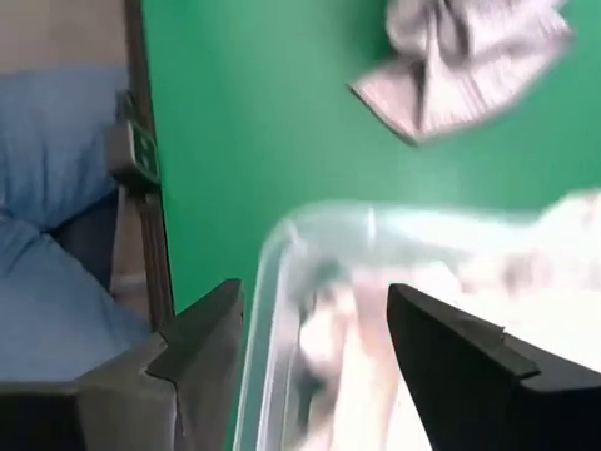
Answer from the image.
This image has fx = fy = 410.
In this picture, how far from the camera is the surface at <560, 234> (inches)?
12.9 in.
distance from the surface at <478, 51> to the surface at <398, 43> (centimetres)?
7.4 cm.
